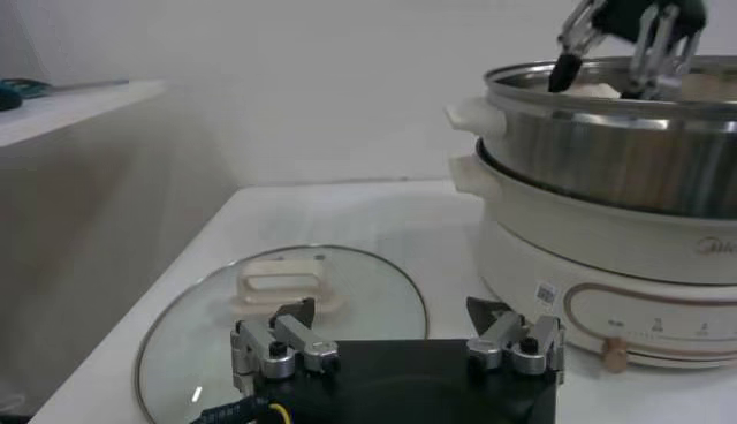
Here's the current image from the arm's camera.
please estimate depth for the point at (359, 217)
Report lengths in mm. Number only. 598
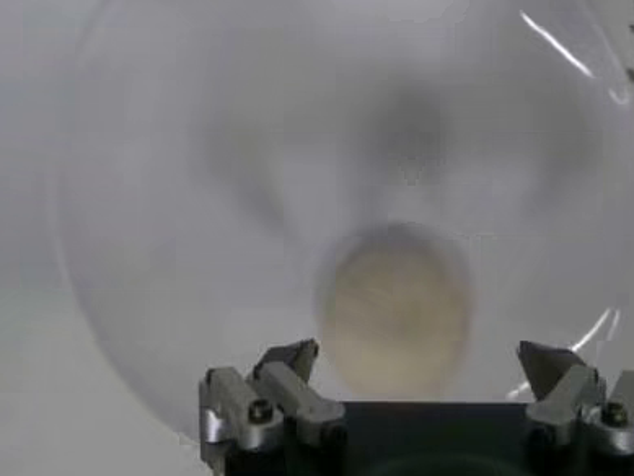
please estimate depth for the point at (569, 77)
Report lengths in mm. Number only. 280
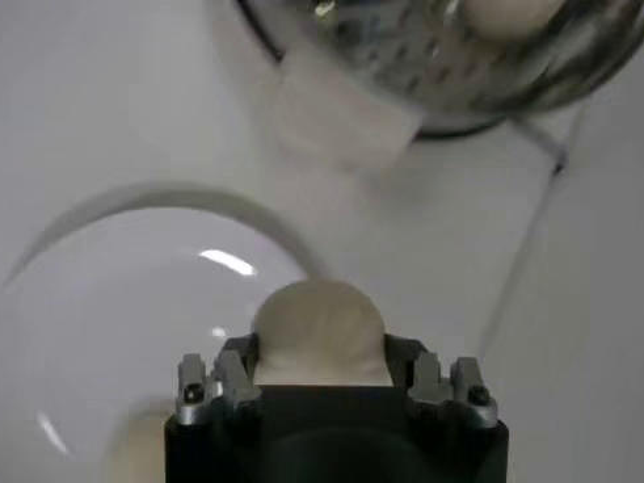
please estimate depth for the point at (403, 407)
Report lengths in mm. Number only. 155
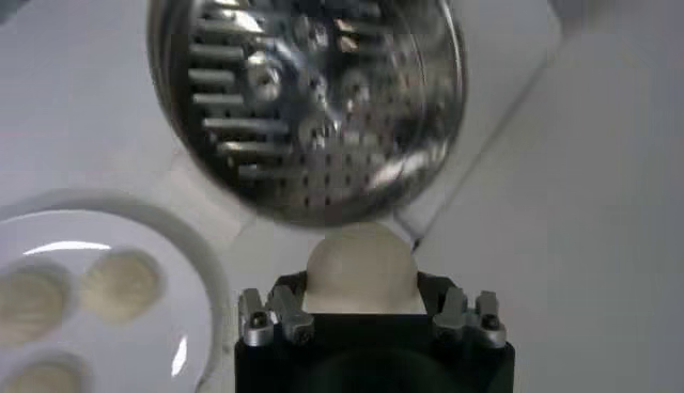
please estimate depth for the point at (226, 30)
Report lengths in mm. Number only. 347
